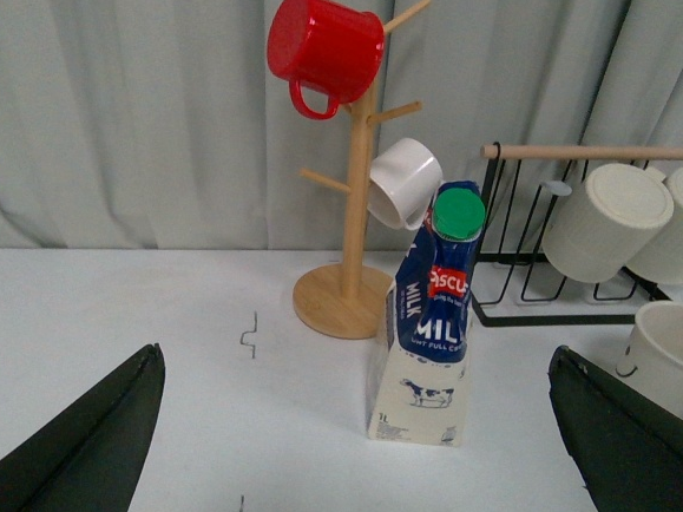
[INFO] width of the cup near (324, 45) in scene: 8.8 cm
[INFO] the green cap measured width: 2.9 cm
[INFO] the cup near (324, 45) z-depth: 33.4 cm
